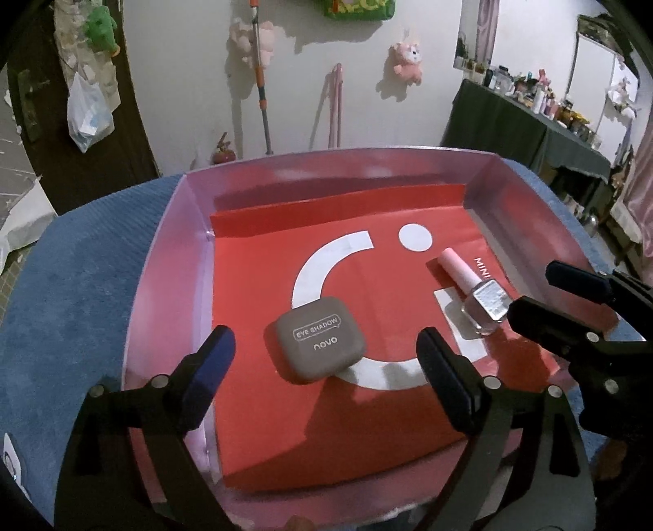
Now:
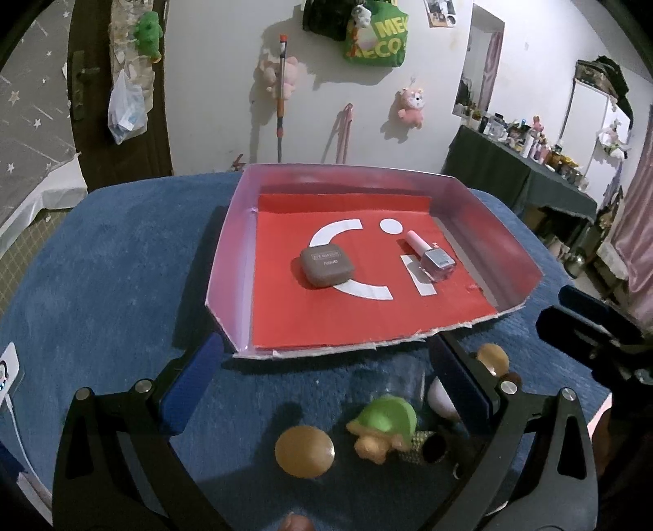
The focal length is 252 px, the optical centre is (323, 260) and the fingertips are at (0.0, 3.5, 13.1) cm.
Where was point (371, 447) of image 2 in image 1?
out of view
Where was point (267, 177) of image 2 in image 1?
[223, 184]
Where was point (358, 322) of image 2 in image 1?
[375, 438]
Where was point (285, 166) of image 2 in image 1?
[249, 164]
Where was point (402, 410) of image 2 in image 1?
out of view
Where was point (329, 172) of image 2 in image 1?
[316, 162]
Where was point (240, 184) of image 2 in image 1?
[172, 207]
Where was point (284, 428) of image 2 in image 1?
out of view
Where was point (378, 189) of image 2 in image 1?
[391, 179]
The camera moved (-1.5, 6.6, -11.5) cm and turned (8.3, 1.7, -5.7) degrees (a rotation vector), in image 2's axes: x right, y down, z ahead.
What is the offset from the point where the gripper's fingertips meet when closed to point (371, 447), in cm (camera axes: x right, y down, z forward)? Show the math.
Same point in image 1: out of view, so can't triangulate
Estimated depth ~ 12.2 cm
Right of the camera ~ 2.9 cm
Down from the camera ~ 11.5 cm
Offset = (right, down, depth) - fingertips = (2.9, 11.5, 12.2) - (0.0, 3.5, 13.1) = (2.9, 8.0, -0.9) cm
Between the fingers? no
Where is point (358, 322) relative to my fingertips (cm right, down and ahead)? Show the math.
Same point in image 1: (375, 438)
Lens distortion: too large to triangulate
Estimated depth ~ 22.0 cm
Right of the camera ~ 3.1 cm
Down from the camera ~ 5.6 cm
Offset = (right, down, depth) - fingertips = (3.1, 5.6, 22.0) - (0.0, 3.5, 13.1) = (3.1, 2.1, 8.9) cm
Between the fingers? no
